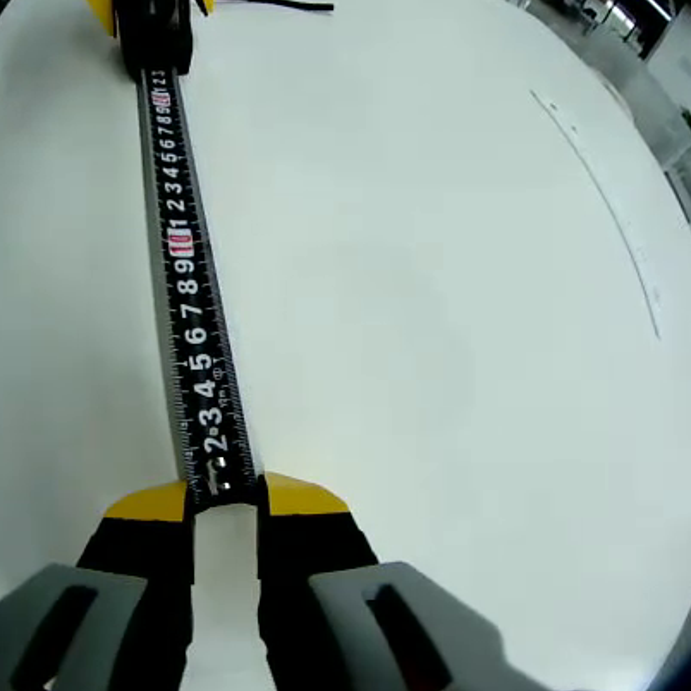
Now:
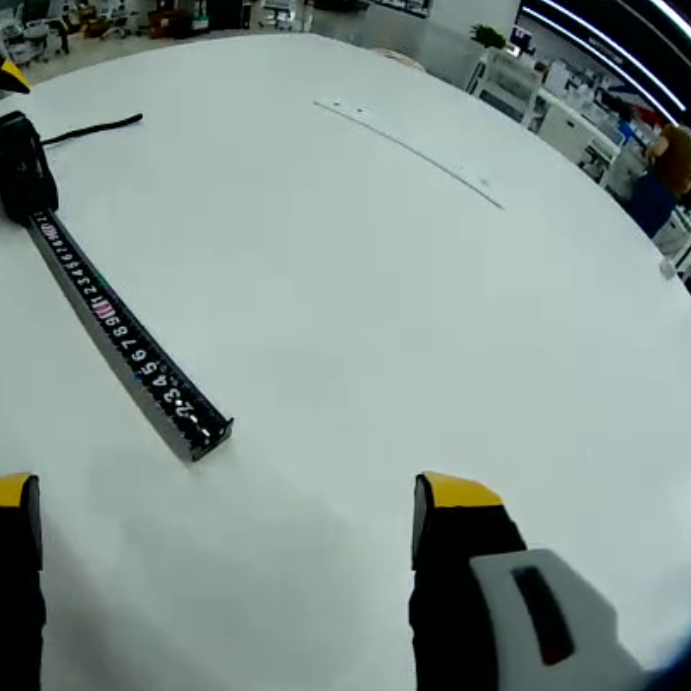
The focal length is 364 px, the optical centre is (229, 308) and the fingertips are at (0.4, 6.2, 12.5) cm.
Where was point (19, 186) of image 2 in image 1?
[144, 31]
